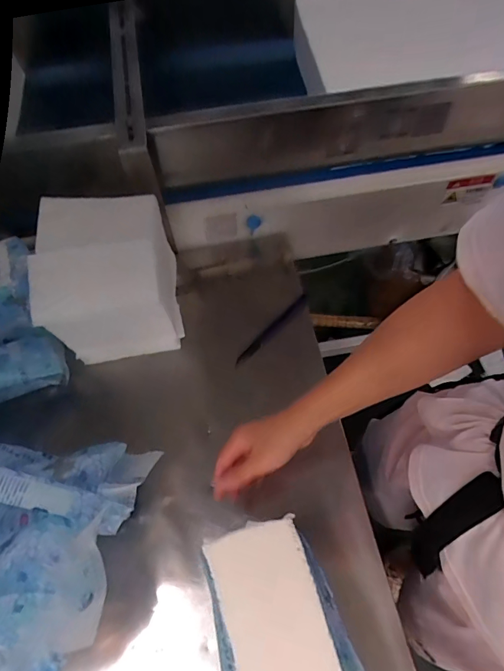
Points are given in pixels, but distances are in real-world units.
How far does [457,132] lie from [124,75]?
1.811 ft

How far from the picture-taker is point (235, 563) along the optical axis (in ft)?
1.254

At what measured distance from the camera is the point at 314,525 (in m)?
0.671

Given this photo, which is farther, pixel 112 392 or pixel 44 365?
pixel 112 392

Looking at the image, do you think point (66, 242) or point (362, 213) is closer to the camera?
point (66, 242)

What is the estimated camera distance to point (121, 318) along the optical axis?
526mm

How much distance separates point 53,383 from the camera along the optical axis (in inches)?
24.26

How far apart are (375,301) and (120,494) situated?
1128mm

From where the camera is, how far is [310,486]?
688mm

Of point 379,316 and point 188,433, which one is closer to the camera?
point 188,433

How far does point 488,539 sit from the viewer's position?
14.71 inches

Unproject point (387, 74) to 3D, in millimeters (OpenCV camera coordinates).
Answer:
(188, -363, 570)

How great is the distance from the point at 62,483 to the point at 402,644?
0.435 meters

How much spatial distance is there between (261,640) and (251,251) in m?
0.544

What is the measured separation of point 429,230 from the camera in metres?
0.852

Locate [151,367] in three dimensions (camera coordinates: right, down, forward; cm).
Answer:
(-16.4, 5.2, 67.1)

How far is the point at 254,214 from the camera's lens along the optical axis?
683mm

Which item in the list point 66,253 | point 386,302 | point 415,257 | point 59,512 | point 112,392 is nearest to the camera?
point 59,512

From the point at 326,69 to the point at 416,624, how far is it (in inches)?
33.98

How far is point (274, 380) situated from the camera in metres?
0.600

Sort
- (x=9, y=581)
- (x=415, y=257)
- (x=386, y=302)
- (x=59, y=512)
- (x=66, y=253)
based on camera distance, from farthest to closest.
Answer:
(x=386, y=302)
(x=415, y=257)
(x=66, y=253)
(x=59, y=512)
(x=9, y=581)

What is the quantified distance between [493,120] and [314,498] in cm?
71.4

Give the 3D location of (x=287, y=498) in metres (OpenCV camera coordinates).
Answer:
(0.063, 0.287, 0.721)
